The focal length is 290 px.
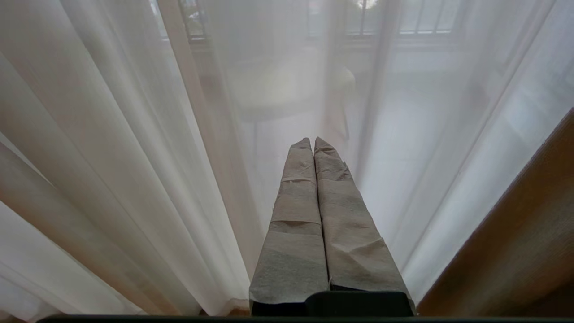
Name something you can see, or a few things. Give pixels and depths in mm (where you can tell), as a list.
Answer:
- beige panel (516, 250)
- balcony door (189, 23)
- sheer (134, 157): 481 mm

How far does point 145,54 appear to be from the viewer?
0.380m

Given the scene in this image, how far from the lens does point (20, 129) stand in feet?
1.248

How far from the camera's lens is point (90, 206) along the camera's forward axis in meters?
0.501

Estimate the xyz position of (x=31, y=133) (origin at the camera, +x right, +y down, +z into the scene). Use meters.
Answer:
(-0.345, -0.045, 0.388)

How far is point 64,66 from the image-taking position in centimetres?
35.8

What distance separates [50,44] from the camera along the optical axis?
1.111ft

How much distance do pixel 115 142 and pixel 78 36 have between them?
159 millimetres

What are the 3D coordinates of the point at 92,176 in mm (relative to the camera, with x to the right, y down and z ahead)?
(-313, 15, 465)

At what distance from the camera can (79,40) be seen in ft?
1.141

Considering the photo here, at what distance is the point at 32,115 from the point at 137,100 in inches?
5.03

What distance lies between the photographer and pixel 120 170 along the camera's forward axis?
484mm

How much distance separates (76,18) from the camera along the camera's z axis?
0.339 meters

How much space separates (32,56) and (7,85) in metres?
0.048

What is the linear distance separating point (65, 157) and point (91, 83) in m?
0.127
